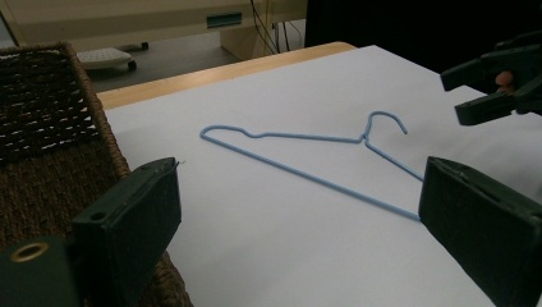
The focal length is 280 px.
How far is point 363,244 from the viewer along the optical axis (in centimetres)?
26.2

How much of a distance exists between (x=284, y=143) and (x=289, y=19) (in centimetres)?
157.3

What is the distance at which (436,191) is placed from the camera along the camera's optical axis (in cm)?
8.7

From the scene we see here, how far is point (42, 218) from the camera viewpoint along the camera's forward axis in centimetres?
25.5

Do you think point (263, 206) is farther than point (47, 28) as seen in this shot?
No

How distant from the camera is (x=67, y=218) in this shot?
25.7cm

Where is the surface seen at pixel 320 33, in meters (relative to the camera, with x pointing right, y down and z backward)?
(0.234, -0.573, -1.326)

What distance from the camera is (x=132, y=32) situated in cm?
127.5

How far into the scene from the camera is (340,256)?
25.2cm

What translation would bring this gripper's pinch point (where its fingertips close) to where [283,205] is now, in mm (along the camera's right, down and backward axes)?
(3, 47, -177)

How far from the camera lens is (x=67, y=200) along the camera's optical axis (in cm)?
27.1

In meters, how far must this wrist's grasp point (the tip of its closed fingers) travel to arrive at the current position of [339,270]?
0.167

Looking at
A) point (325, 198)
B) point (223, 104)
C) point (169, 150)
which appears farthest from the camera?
point (223, 104)

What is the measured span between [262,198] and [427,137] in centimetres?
26.9

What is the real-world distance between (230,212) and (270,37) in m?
1.614

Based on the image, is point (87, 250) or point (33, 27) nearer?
point (87, 250)

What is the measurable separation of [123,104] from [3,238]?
0.818ft

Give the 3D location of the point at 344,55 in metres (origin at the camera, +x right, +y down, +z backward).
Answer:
(0.162, -0.216, -0.612)

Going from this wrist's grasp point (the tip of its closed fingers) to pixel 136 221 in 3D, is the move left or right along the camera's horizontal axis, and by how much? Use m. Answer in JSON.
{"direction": "left", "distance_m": 0.044}

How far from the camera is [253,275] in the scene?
233 mm

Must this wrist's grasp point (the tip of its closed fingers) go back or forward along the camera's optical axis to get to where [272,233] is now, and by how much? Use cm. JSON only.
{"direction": "forward", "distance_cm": 15.1}

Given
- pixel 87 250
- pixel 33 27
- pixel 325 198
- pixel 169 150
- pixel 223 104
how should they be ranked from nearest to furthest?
1. pixel 87 250
2. pixel 325 198
3. pixel 169 150
4. pixel 223 104
5. pixel 33 27

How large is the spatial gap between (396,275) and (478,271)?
0.635 feet

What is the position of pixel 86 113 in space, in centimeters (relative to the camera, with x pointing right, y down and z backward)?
(-21.7, -4.7, -32.2)

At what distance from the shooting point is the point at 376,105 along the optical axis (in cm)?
46.0

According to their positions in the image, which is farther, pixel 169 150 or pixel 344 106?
pixel 344 106

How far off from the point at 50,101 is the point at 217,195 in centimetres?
20.6
